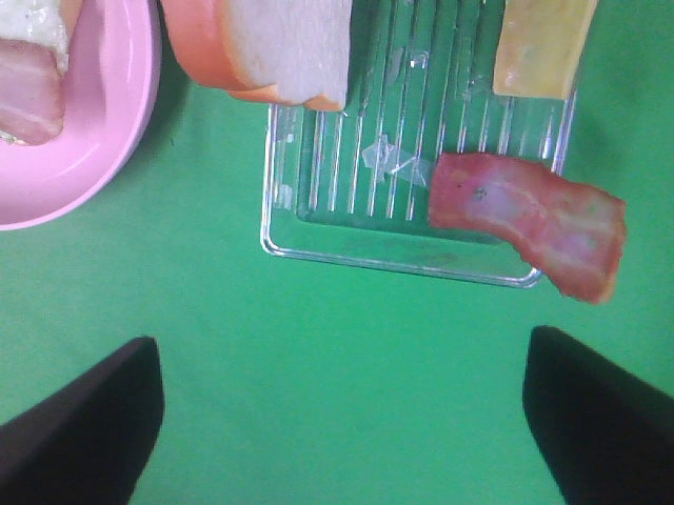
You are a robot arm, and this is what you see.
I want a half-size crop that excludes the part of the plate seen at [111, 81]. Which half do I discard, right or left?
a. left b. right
a
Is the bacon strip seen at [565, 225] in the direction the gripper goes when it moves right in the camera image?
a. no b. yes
b
